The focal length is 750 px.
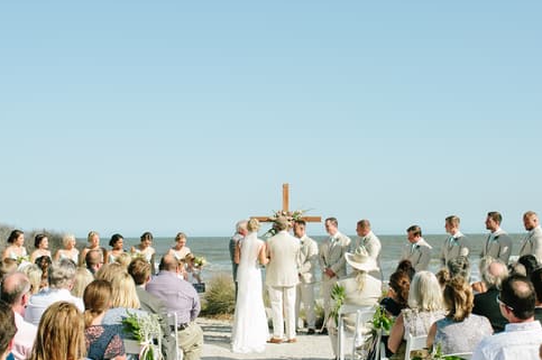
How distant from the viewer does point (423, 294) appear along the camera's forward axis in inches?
271

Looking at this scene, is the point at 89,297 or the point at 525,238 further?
the point at 525,238

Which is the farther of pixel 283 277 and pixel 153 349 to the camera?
pixel 283 277

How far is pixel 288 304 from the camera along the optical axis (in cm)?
1273

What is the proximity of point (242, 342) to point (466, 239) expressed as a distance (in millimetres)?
4032

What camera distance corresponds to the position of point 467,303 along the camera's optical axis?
20.5 feet

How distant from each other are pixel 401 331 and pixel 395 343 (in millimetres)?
141

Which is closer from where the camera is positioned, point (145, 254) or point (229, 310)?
point (145, 254)

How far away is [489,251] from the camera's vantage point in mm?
11841

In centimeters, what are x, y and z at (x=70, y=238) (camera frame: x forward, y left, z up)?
(1152, 306, -89)

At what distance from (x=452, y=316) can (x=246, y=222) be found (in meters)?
6.14

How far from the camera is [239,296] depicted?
12014 millimetres

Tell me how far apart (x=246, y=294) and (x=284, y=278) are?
82 centimetres

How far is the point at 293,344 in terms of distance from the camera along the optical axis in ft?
41.2

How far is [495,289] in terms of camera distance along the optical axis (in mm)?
6892

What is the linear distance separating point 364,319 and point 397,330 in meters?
2.42

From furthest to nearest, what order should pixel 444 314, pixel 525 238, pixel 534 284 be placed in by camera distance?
pixel 525 238 > pixel 444 314 > pixel 534 284

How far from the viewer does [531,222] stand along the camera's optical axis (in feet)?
38.2

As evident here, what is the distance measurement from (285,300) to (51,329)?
861 cm

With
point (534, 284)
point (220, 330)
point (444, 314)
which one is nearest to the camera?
point (534, 284)

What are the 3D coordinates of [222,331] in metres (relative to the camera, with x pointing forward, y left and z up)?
(14.10, 0.90, -2.83)

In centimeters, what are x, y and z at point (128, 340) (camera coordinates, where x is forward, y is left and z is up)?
(663, 125, -140)

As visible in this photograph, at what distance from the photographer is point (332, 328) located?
10.7m
